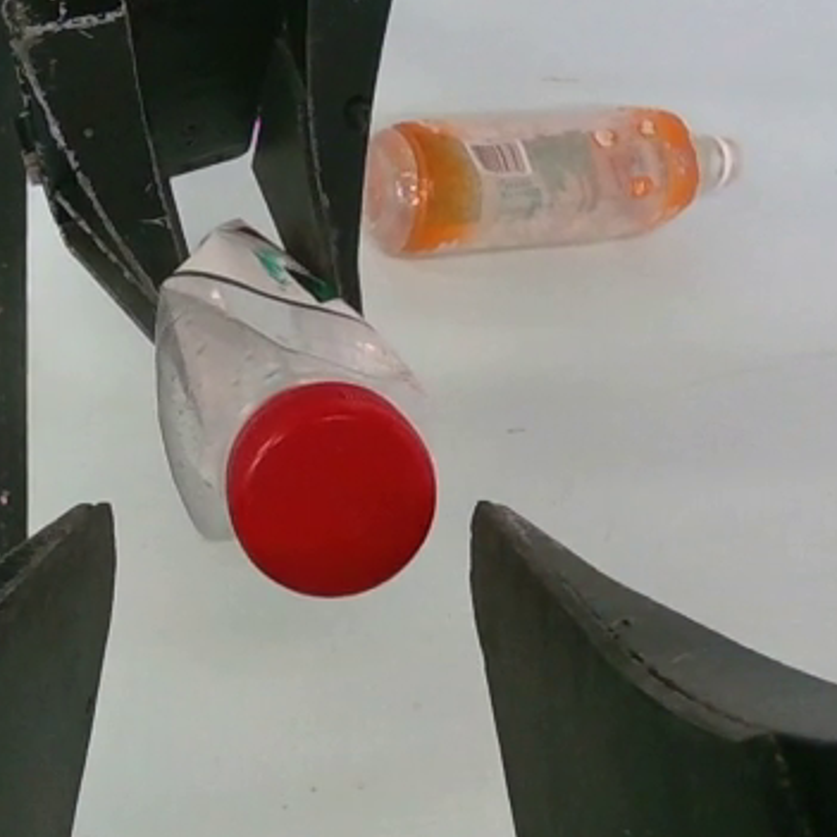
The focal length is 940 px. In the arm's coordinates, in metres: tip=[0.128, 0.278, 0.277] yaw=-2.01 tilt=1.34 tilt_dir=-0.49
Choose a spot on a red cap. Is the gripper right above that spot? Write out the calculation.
Red cap: at (330, 470)
Spot straight below the gripper: (289, 521)
Gap right in the image ≈ 0.004 m
Gap up in the image ≈ 0.004 m
Image right, in the arm's axes = (cos(yaw), sin(yaw)) = (cos(-2.01), sin(-2.01)) = (-0.425, -0.905)
Image up, in the arm's axes = (-sin(yaw), cos(yaw)) = (0.905, -0.425)
Move = gap right * image right + gap up * image up = 0.004 * (-0.425, -0.905) + 0.004 * (0.905, -0.425) = (0.002, -0.005) m
Goal = tip + move = (0.128, 0.278) + (0.002, -0.005) = (0.130, 0.273) m
Length of the move = sqrt(0.002^2 + (-0.005)^2) = 0.005 m
Lined up (within 0.02 m)? 0.005 < 0.02, so yes
